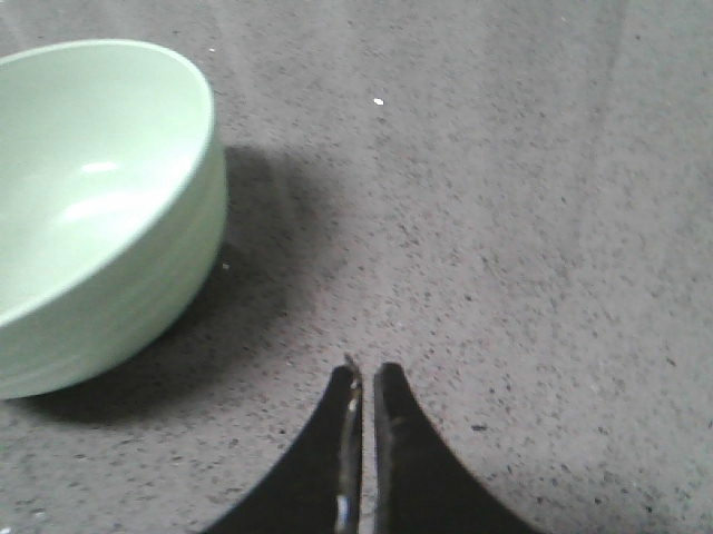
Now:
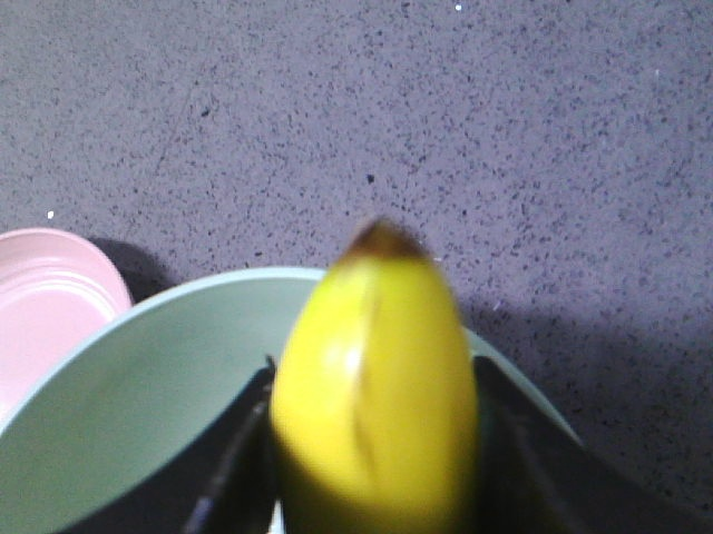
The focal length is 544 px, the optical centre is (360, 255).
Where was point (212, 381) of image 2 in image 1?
[17, 144]
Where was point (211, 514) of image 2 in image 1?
on the gripper
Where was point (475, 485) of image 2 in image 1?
on the gripper
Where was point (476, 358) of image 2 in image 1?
on the gripper
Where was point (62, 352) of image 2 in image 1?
out of view
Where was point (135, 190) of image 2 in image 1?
out of view
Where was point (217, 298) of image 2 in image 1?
[23, 69]
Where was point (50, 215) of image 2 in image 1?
out of view
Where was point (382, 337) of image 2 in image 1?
out of view
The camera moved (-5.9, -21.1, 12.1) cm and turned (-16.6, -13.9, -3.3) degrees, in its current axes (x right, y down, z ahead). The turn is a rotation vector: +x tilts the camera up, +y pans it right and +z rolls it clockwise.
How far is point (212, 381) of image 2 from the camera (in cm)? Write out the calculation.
In image 1: (17, 144)
Lens distortion: small
With the camera's turn undone = (17, 144) rotated by (16.6, 13.9, 3.3) degrees = (166, -28)
Parallax in y = -28 − 381 = -409 px
Pixels from centre = -28 − 255 = -283 px
Depth = (focal length × move down − pixels from centre × move ahead) ÷ parallax = (544 × (-21.1) − (-283) × 12.1) ÷ (-409) = (-11478.4 − (-3424.3)) ÷ (-409) = -8054.1 ÷ (-409) = 19.7 cm
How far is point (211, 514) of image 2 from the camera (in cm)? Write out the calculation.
In image 1: it moves with the camera, so can't triangulate
Depth by eye ≈ 6.8 cm
